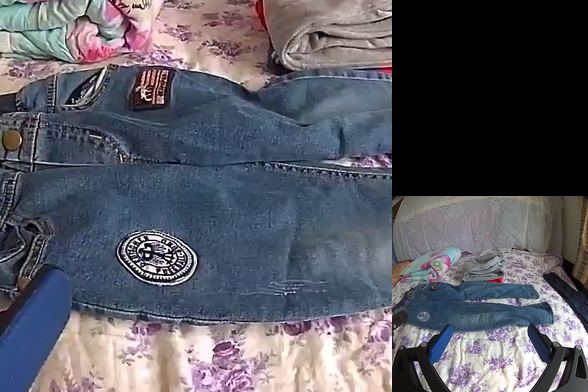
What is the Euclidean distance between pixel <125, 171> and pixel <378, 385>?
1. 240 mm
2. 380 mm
1
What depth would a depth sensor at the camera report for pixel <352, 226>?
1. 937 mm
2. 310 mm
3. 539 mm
2
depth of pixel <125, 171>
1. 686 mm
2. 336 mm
2
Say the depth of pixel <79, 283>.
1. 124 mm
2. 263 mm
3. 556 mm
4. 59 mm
2
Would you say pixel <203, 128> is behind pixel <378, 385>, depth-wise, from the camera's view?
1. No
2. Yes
2
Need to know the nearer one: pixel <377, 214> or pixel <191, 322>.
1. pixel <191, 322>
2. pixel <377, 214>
1
